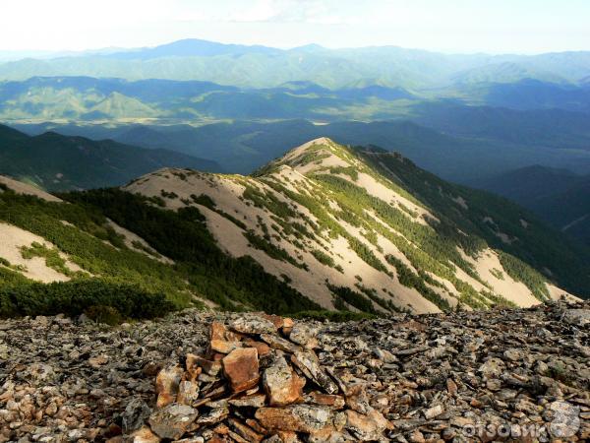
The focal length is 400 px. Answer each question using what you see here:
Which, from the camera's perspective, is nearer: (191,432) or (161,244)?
(191,432)

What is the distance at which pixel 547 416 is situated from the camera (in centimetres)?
1238

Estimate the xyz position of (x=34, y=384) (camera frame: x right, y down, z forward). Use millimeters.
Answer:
(-9855, 6166, 15289)

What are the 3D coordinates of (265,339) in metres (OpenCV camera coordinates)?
(-1.04, 4.22, 14.50)

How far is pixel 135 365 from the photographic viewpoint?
1795 cm

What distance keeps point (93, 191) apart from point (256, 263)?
1343 inches

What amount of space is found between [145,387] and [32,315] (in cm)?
1908

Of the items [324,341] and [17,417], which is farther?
[324,341]

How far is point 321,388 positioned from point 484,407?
17.9ft

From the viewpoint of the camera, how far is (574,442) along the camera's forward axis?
11.3 meters

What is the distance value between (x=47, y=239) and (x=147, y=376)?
123 ft

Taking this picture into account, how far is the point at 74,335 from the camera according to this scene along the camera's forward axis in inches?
962

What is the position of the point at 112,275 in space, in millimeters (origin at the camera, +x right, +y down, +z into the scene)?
(-20412, 5997, 45156)

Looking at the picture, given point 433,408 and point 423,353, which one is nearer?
point 433,408

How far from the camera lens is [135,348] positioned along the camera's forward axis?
21.0 metres

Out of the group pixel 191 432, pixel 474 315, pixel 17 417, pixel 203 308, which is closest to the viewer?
pixel 191 432

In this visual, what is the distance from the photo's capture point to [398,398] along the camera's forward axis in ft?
46.0

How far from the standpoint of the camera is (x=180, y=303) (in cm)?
4231

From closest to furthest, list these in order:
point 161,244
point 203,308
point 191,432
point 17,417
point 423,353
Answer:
point 191,432 < point 17,417 < point 423,353 < point 203,308 < point 161,244

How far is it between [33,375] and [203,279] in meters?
42.9

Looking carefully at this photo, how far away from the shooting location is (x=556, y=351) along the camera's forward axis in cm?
1784

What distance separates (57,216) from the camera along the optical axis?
5522cm

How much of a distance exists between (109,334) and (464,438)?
68.1 ft
